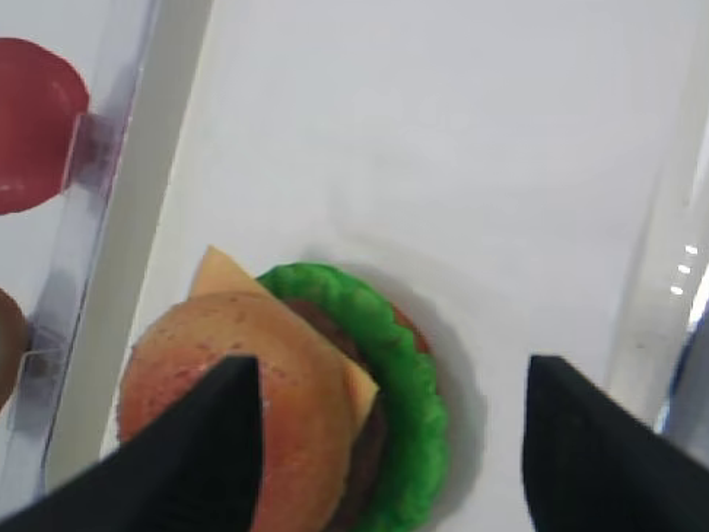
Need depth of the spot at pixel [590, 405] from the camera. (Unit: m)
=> 0.096 m
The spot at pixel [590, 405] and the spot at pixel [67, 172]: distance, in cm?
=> 30.5 cm
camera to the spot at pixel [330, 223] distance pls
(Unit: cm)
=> 30.2 cm
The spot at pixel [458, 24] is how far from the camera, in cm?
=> 27.2 cm
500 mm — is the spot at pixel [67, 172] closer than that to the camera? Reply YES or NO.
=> YES
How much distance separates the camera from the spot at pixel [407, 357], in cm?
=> 25.3 cm
